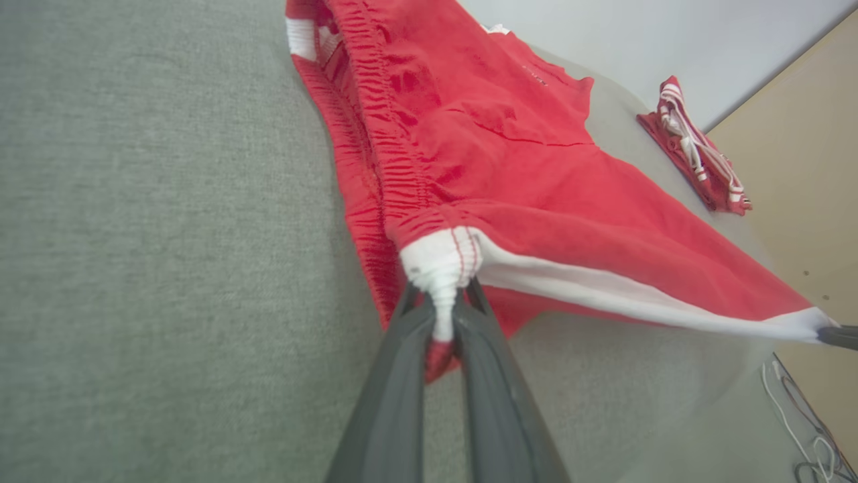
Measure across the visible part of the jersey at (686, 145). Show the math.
Real size ~ 16.6 cm
Endpoints: (658, 101), (729, 212)
Size in pixels = sqrt((729 - 658)**2 + (212 - 101)**2) = 132 px
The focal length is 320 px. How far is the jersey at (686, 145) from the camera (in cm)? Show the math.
Depth = focal length * real size / size in pixels = 320 * 16.6 / 132 = 40.2 cm
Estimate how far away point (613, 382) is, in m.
0.182
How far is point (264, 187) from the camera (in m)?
0.136
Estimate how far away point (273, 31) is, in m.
0.190
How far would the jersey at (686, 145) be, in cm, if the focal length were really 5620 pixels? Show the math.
Depth = focal length * real size / size in pixels = 5620 * 16.6 / 132 = 706.8 cm
